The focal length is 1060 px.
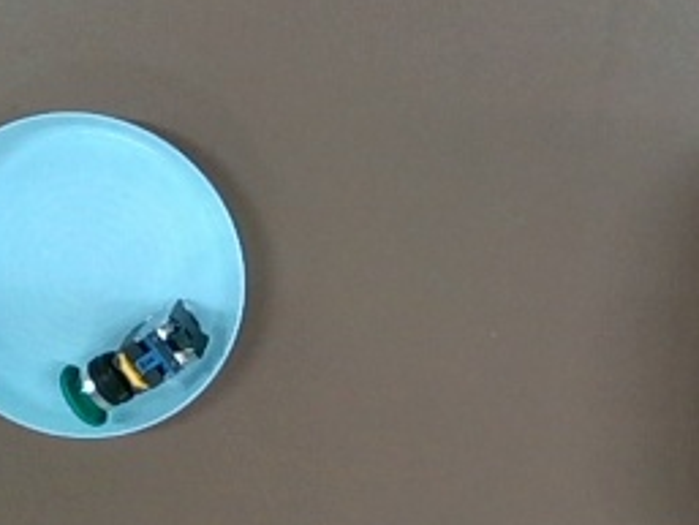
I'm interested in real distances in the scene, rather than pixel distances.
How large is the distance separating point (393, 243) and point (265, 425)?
0.428 feet

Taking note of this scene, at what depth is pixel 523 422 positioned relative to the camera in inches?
23.97

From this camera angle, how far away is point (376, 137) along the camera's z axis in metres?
0.577

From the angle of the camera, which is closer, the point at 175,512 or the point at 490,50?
the point at 490,50

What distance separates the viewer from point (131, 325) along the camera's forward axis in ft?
1.978

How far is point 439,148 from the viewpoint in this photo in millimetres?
576

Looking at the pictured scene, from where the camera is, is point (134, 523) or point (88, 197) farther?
point (134, 523)

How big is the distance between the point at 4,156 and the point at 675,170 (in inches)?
14.57

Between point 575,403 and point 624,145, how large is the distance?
150 millimetres

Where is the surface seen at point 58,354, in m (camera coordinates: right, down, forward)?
(-0.166, 0.052, 0.607)

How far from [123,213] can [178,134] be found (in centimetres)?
5.4

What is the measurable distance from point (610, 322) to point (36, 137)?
1.101 ft

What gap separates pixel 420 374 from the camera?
60.5 cm

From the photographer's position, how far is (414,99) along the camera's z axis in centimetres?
57.1

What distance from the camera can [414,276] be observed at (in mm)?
593

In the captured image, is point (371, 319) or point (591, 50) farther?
point (371, 319)

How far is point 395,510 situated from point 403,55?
0.263 metres

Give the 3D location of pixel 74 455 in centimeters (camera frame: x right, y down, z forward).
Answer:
(-16.1, 11.3, 62.5)

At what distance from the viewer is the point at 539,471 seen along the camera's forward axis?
24.22 inches

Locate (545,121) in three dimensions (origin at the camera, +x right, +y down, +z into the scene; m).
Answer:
(0.107, -0.077, 0.571)

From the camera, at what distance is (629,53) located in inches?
22.08
